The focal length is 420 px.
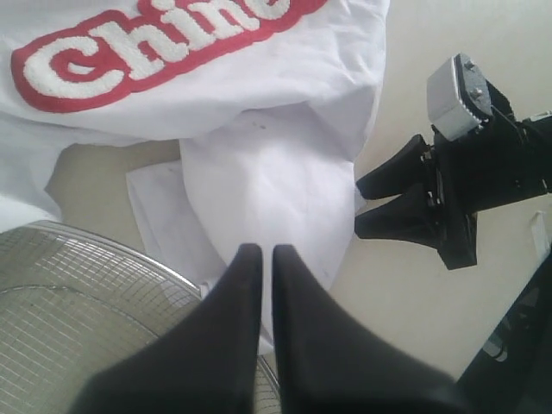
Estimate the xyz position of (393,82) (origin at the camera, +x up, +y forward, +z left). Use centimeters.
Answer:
(10.3, 41.7, -11.6)

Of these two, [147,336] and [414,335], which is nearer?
[147,336]

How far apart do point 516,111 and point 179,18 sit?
36.0 cm

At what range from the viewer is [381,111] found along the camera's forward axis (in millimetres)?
408

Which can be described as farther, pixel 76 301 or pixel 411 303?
pixel 411 303

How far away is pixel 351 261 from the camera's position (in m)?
0.383

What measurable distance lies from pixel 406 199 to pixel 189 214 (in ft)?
0.561

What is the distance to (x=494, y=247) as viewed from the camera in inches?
17.17

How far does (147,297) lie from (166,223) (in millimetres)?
58

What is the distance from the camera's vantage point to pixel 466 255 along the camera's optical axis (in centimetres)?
29.6

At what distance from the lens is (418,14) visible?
440 mm

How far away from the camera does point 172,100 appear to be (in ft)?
0.963

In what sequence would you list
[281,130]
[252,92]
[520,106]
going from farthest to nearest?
[520,106] > [281,130] > [252,92]

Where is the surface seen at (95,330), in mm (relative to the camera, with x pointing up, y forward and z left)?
(-104, 313, 131)

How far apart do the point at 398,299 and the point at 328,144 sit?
0.158 m

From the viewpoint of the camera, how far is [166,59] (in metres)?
0.320

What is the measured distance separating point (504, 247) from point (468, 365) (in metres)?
0.124

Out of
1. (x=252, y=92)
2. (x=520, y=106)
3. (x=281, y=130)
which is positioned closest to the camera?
(x=252, y=92)

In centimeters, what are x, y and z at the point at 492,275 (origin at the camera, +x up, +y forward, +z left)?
(-8.9, 43.3, -21.9)

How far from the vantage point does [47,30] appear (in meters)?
0.326

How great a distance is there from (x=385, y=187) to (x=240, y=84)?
0.155 metres

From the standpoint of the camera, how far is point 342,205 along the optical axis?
0.376 m

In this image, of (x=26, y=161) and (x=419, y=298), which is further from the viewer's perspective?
(x=419, y=298)
